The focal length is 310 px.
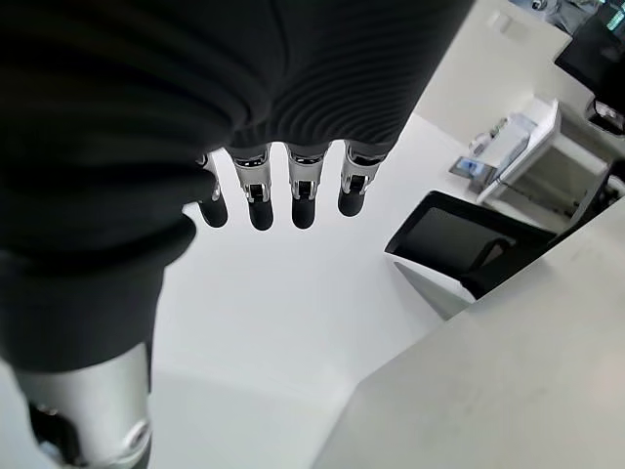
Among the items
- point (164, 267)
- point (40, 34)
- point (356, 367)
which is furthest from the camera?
point (356, 367)

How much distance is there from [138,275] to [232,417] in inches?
25.19

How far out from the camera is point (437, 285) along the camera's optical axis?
0.923 meters

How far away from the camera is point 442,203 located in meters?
0.785

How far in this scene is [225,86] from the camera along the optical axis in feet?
0.166

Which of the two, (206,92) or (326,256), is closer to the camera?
(206,92)

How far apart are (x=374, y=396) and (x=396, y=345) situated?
238 millimetres

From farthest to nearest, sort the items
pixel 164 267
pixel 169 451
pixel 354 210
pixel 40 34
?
pixel 169 451 > pixel 354 210 > pixel 164 267 > pixel 40 34

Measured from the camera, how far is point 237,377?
62.2 centimetres

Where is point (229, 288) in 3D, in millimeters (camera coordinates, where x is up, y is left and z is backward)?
(-89, 157, -701)

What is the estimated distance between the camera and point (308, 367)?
69.0cm

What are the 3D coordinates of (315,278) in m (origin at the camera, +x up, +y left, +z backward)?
(-0.077, -0.047, -0.798)

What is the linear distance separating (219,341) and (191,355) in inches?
2.28

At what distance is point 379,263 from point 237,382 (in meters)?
0.506

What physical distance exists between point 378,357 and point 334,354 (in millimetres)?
112

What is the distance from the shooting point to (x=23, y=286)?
45mm

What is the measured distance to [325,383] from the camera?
0.686 metres

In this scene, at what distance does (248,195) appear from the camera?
0.182 metres

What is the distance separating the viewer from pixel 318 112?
0.229 feet

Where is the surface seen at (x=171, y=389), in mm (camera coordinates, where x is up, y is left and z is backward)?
(-260, 234, -575)

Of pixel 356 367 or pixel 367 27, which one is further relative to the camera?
pixel 356 367

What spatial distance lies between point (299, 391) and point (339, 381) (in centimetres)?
9.8

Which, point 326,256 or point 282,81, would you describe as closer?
point 282,81
